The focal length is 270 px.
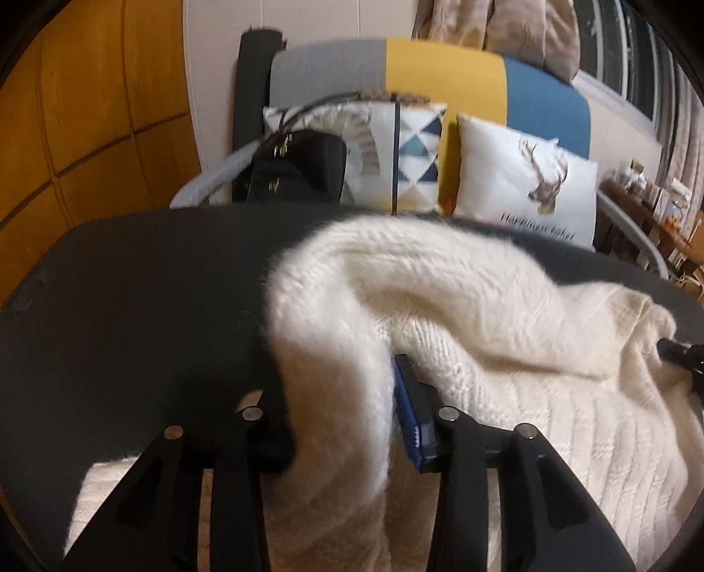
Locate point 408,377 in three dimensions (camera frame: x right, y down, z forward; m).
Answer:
(0.022, 0.030, 0.092)

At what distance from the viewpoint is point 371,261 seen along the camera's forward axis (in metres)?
0.089

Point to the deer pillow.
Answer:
[528, 185]

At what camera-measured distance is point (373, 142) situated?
1.959 ft

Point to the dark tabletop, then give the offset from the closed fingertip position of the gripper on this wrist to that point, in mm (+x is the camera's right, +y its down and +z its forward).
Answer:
[145,286], offset (-200, -41, 85)

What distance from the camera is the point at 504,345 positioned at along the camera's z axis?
0.090 meters

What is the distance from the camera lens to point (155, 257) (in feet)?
0.833

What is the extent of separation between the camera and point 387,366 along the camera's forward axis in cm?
9.4

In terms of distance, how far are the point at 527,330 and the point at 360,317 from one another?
0.067 m

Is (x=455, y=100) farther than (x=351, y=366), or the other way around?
(x=455, y=100)

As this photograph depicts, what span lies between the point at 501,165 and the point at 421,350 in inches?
27.34

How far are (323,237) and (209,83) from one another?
4.266 feet

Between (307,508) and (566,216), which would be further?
(566,216)

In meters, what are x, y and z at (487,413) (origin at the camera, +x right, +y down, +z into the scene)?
(0.050, 0.043, 0.081)

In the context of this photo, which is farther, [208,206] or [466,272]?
[208,206]

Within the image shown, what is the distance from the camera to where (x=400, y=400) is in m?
0.087

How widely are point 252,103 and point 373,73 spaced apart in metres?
0.416

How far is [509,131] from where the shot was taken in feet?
1.799

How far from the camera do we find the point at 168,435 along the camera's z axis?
0.200 ft
